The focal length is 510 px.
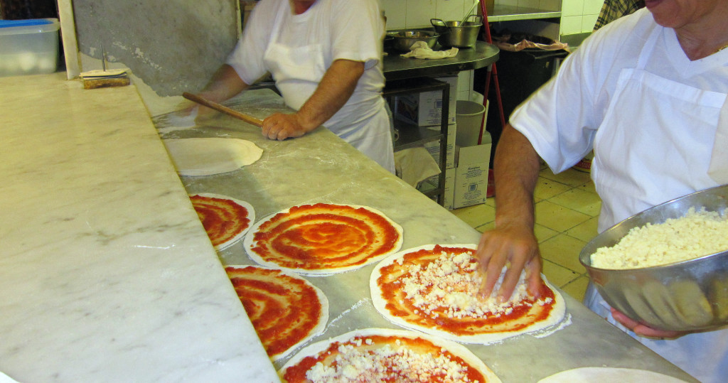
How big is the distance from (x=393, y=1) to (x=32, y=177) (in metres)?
3.57

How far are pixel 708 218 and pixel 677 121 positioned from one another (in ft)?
1.00

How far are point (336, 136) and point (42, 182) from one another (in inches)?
50.6

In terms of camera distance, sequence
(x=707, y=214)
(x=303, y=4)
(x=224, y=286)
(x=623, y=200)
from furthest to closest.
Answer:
(x=303, y=4), (x=623, y=200), (x=707, y=214), (x=224, y=286)

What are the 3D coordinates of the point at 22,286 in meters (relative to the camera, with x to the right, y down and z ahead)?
(-0.46, 0.13, 0.69)

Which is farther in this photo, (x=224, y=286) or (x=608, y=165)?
(x=608, y=165)

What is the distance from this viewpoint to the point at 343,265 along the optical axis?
1258mm

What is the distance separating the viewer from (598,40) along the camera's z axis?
137cm

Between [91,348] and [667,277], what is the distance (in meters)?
0.80

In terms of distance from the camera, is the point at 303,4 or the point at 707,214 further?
the point at 303,4

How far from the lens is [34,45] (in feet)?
7.32

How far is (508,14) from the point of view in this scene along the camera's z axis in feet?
14.5

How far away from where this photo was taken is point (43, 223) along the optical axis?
33.7 inches

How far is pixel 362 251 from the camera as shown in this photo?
132 centimetres

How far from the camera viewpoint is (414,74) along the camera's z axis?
318 cm

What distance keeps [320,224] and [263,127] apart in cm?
80

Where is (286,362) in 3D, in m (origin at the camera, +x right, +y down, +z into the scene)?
(-0.14, 0.31, 0.94)

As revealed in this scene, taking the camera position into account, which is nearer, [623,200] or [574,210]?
[623,200]

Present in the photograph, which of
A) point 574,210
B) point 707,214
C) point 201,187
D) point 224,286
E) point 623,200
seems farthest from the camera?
point 574,210

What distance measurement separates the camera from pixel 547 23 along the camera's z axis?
4793mm

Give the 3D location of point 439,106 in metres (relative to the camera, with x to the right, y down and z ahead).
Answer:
(0.53, -0.61, 3.63)

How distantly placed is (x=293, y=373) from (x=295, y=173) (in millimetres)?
963

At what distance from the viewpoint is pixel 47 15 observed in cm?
253
